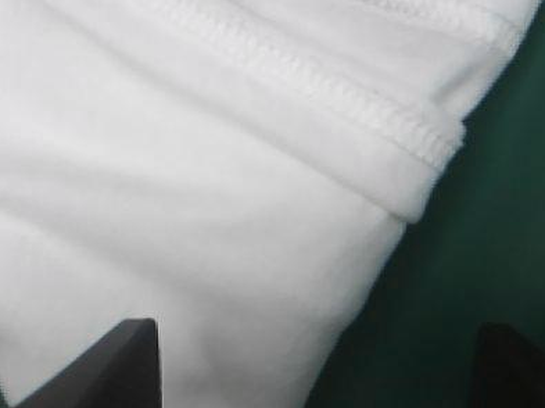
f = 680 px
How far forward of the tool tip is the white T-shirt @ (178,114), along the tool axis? 51 mm
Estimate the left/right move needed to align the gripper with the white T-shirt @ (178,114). 31 mm left
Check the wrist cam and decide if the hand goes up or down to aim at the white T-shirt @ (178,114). Up
